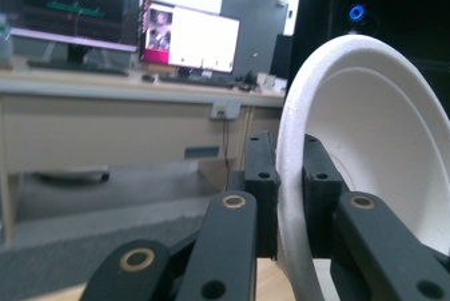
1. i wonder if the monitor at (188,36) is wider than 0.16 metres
Yes.
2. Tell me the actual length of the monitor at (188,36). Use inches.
23.3 inches.
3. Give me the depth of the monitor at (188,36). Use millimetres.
1744 millimetres.
